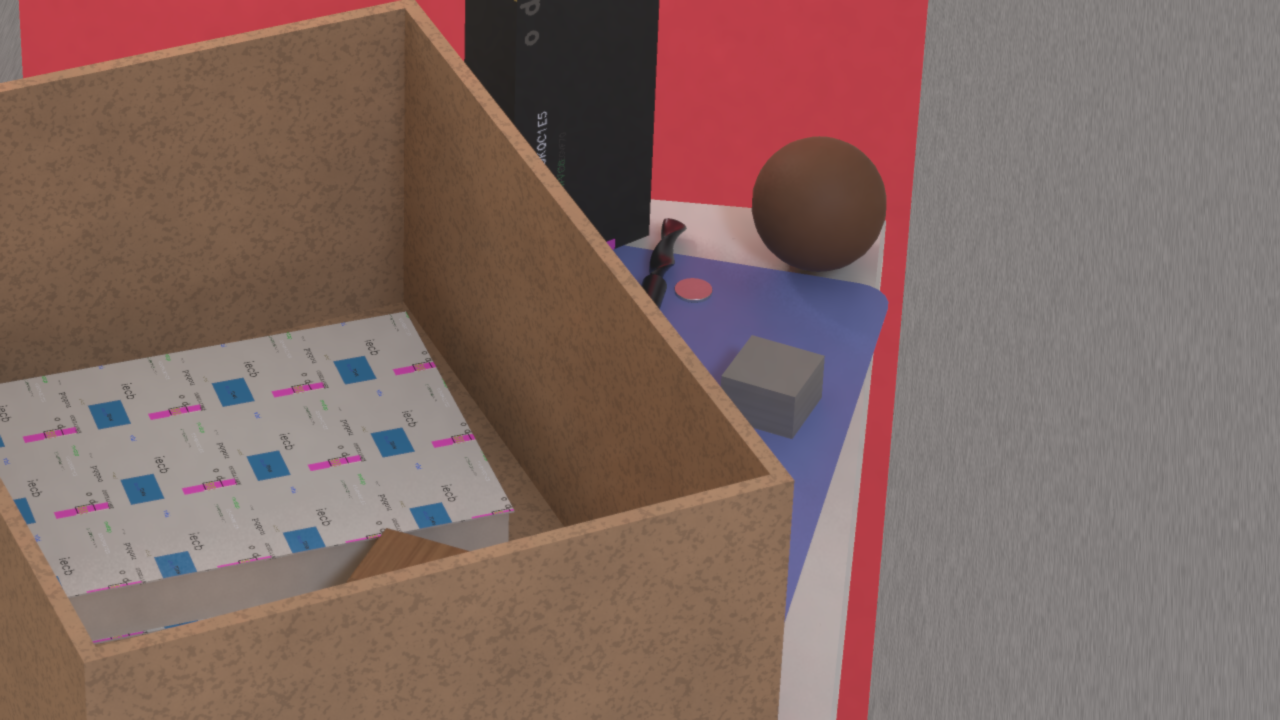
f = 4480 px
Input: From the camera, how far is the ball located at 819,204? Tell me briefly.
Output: The ball located at 819,204 appears at a camera distance of 2.17 m.
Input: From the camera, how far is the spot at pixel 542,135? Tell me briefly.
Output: The spot at pixel 542,135 appears at a camera distance of 2.15 m.
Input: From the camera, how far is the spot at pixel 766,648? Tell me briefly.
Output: The spot at pixel 766,648 appears at a camera distance of 1.85 m.
